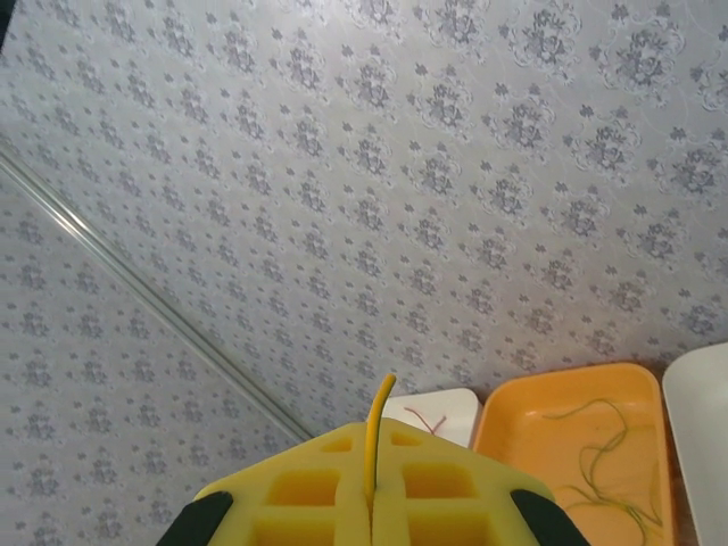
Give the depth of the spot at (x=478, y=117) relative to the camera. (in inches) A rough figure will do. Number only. 19
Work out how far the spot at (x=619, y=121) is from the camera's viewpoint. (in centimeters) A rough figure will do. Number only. 44
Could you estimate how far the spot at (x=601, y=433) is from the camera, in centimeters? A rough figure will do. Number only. 61
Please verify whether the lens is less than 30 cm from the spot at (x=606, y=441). No.
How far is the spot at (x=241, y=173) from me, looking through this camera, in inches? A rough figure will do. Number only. 26
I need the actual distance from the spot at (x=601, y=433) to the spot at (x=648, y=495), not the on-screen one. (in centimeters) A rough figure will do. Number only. 10
